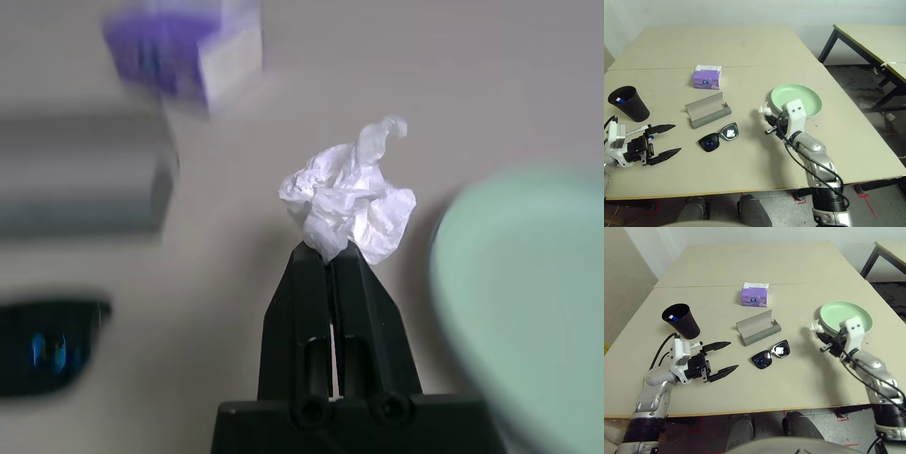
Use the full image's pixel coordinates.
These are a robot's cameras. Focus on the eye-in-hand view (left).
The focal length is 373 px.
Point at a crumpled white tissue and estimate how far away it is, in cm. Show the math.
Location: (349, 199)
Edge pixels: (334, 146), (394, 250)
Span in the image = √((394 − 334)² + (250 − 146)²) = 120 px
Physical span ≈ 4.4 cm
Distance from the camera = focal length × physical span / span in the image = 373 × 4.4 / 120 = 13.7 cm
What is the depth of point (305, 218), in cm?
12.5
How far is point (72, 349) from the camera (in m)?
0.183
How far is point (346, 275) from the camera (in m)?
0.106
